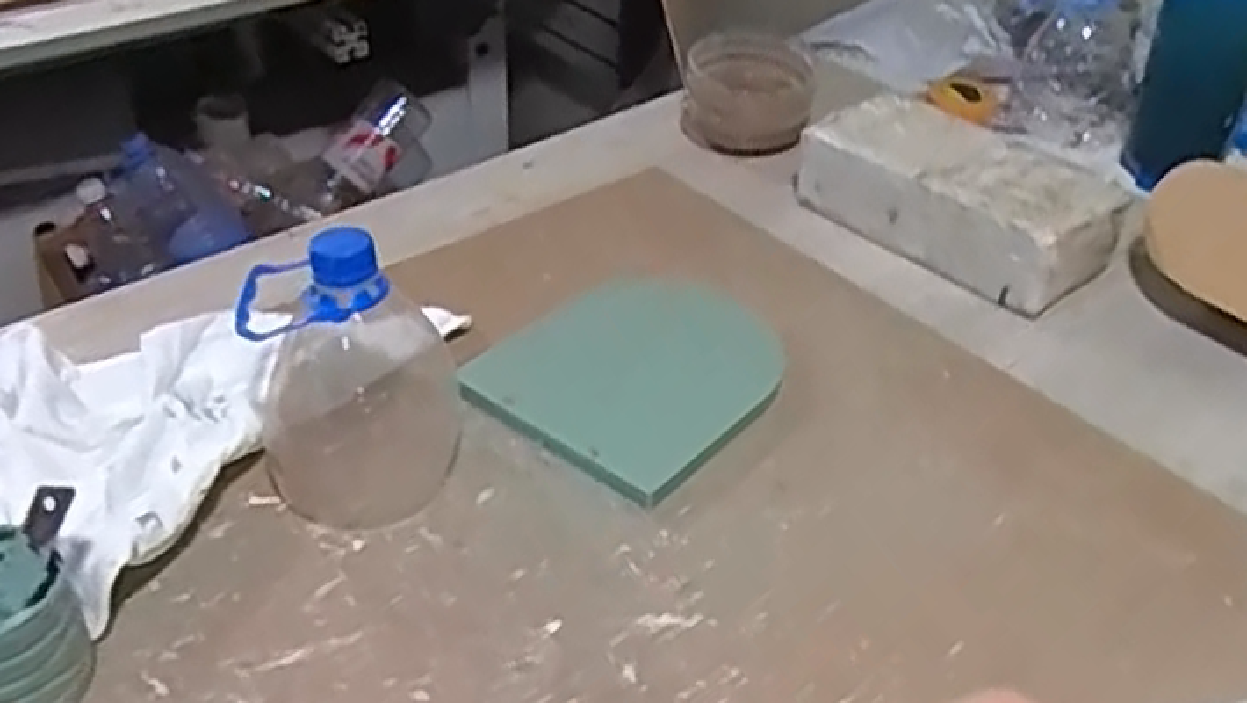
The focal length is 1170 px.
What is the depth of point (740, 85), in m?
0.884
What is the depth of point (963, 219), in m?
0.769
